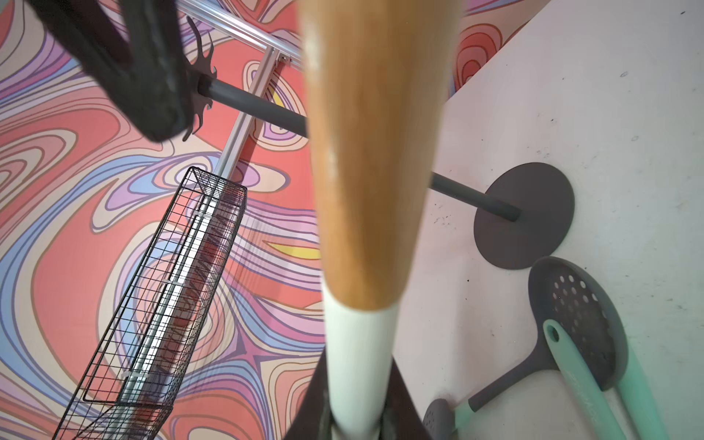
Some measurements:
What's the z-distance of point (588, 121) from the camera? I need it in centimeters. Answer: about 28.9 cm
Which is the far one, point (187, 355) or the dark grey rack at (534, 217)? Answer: point (187, 355)
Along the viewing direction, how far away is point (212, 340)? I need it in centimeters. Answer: about 51.1 cm
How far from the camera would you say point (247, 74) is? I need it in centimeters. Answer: about 64.5 cm
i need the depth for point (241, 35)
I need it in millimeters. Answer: about 643 mm
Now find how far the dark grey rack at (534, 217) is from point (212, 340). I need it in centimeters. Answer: about 60.8 cm
